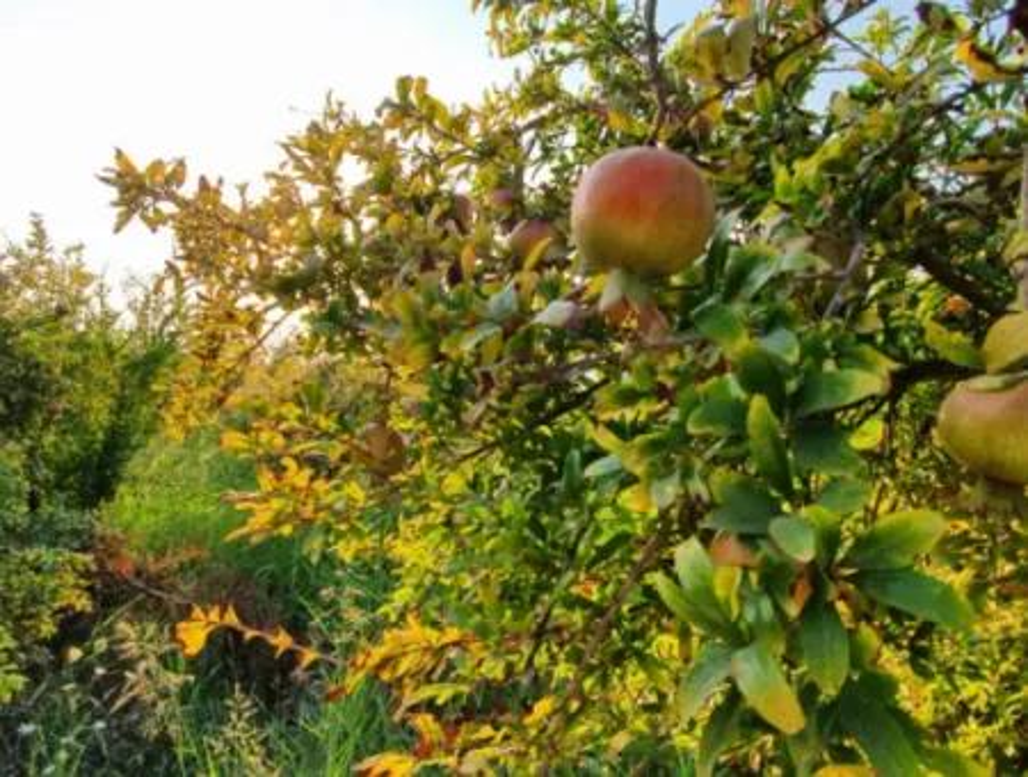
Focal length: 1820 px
which one is more distant the unripe green pomegranate at (643, 211) or the twig at (535, 426) Of the unripe green pomegranate at (643, 211) and the twig at (535, 426), the one farther from the camera is the twig.
How wide is the unripe green pomegranate at (643, 211) where the fingers would close on it? I need it in cm. Width-wise, the unripe green pomegranate at (643, 211) comes in at 7.7 cm.
Depth-wise, which is further back, the yellow leaf at (981, 62) or the green leaf at (917, 597)? Of the yellow leaf at (981, 62) and the green leaf at (917, 597), the one farther from the camera is the yellow leaf.
Can I get the width of the green leaf at (917, 597)? I need it in cm. The span of the green leaf at (917, 597) from edge to edge is 1.8 cm.
Hey, how wide's the yellow leaf at (981, 62)? I need it in cm. The true width of the yellow leaf at (981, 62) is 1.6 cm.
